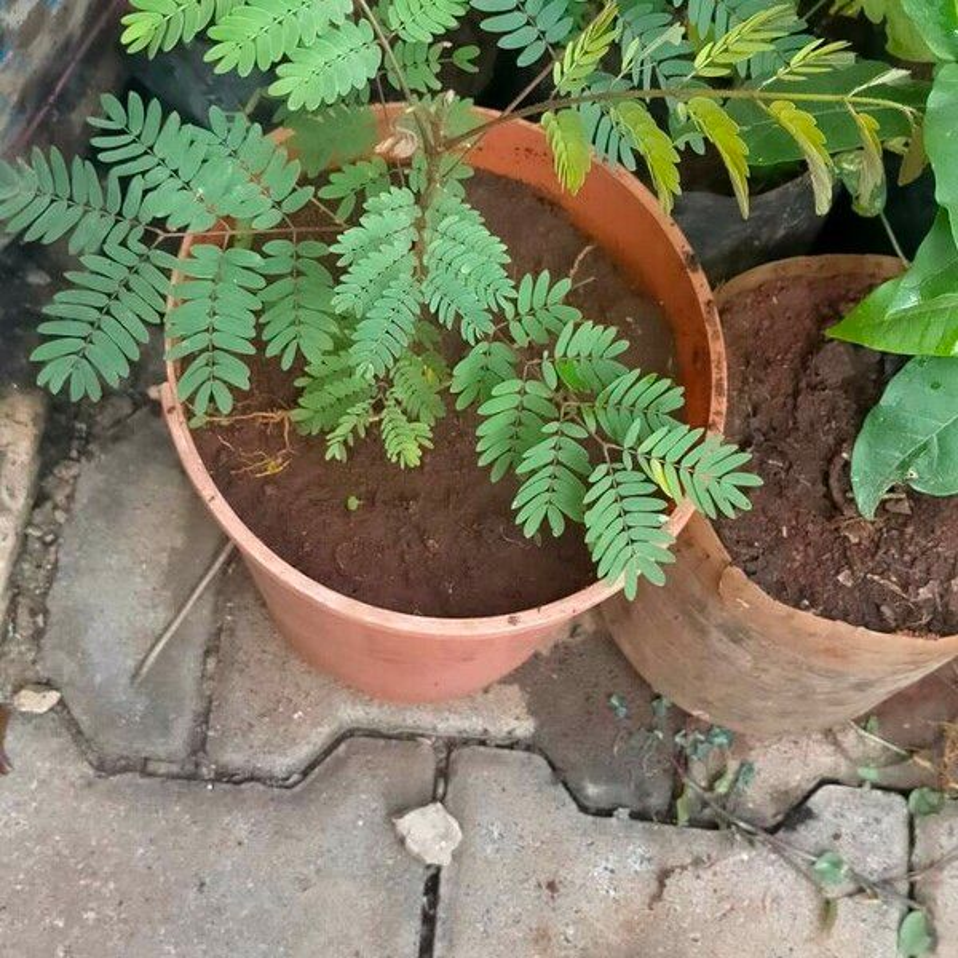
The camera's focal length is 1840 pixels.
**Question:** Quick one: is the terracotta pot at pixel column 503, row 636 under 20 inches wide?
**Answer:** Yes

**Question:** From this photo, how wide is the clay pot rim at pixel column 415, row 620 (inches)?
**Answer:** 9.5 inches

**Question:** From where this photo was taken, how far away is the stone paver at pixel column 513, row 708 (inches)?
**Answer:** 38.9 inches

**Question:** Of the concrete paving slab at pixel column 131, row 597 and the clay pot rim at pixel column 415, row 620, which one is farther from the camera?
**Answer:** The concrete paving slab

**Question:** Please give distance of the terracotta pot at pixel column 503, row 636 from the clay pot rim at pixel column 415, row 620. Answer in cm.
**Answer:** 5.1 centimetres

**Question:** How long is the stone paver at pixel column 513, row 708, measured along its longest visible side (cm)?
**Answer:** 23.8 centimetres

